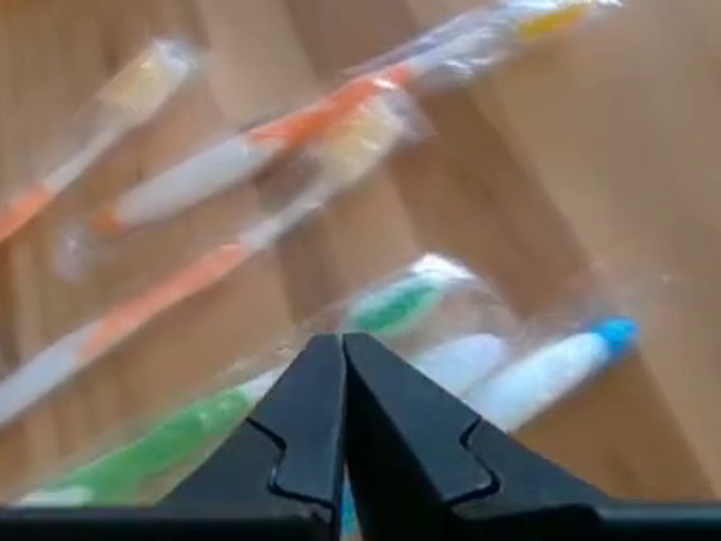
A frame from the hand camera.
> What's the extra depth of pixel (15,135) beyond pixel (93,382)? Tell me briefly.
Pixel (15,135) is 0.042 m farther back.
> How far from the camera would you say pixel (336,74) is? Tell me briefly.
It's about 0.241 m away.
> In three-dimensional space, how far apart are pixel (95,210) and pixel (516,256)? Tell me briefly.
Straight line: 0.139 m.
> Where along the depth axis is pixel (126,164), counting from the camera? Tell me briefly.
0.233 m, roughly.
